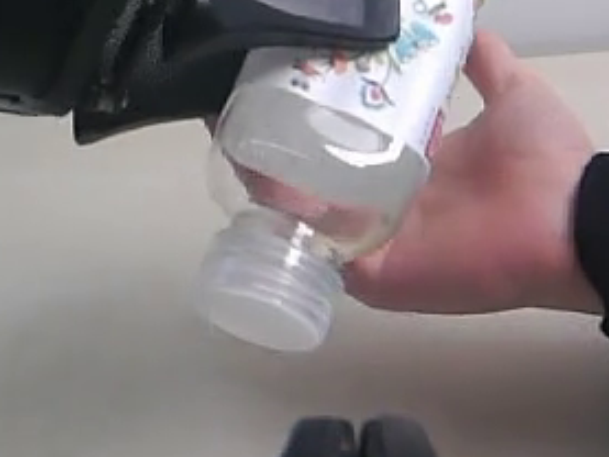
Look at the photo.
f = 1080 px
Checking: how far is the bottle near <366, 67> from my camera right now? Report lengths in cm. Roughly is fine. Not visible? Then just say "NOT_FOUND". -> 30
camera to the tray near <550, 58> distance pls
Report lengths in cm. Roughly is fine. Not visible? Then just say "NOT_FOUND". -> NOT_FOUND
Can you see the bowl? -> No.
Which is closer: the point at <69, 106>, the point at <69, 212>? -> point at <69, 106>
